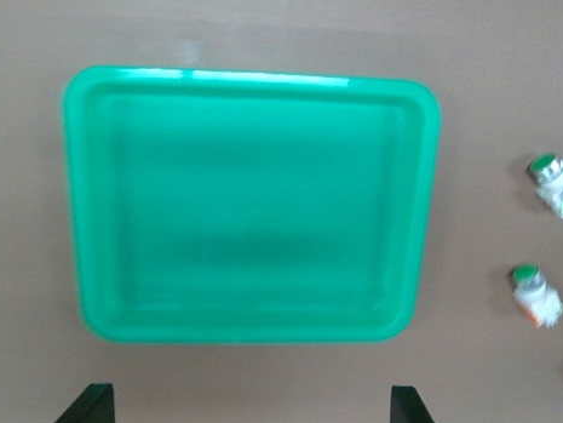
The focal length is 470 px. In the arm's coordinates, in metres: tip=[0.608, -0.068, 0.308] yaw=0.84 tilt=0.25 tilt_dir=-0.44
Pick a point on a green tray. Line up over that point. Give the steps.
Green tray: pixel (251, 204)
Spot straight below the gripper: (248, 180)
Error right in the image ≈ 0.002 m
Error up in the image ≈ -0.023 m
Image right, in the arm's axes = (cos(yaw), sin(yaw)) = (cos(0.84), sin(0.84)) = (0.667, 0.745)
Image up, in the arm's axes = (-sin(yaw), cos(yaw)) = (-0.745, 0.667)
Move = error right × image right + error up × image up = 0.002 × (0.667, 0.745) + (-0.023) × (-0.745, 0.667) = (0.018, -0.014) m
Target = tip + move = (0.608, -0.068) + (0.018, -0.014) = (0.626, -0.082) m
Length of the move = √(0.018² + (-0.014)²) = 0.023 m
Lined up before the move (within 0.02 m)? 0.023 ≥ 0.02, so no
